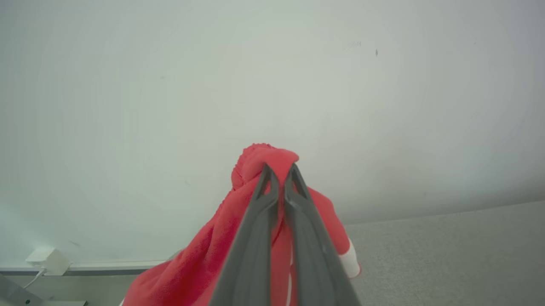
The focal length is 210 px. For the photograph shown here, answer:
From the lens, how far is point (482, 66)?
1.117 feet

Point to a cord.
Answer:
(37,276)

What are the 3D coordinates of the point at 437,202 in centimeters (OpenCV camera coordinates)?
(40.4, 9.8, 50.1)

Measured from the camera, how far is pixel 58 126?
1.309ft

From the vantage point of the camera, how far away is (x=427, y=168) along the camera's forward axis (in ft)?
1.477

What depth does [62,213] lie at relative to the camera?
526 millimetres

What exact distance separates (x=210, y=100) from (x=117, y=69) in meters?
0.166

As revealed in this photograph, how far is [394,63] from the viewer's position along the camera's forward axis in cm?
34.1

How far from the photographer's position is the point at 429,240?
11.66 inches

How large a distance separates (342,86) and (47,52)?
51.6 cm

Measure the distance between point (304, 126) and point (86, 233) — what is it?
0.678 m

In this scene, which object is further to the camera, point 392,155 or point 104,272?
point 104,272

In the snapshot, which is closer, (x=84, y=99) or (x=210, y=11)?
(x=210, y=11)

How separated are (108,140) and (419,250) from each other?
0.586 meters

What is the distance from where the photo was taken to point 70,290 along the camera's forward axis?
603 millimetres

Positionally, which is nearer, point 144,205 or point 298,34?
point 298,34

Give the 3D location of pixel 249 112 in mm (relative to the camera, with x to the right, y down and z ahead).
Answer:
(-45, -93, 385)

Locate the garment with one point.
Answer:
[255, 157]

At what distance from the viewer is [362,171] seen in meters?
0.454
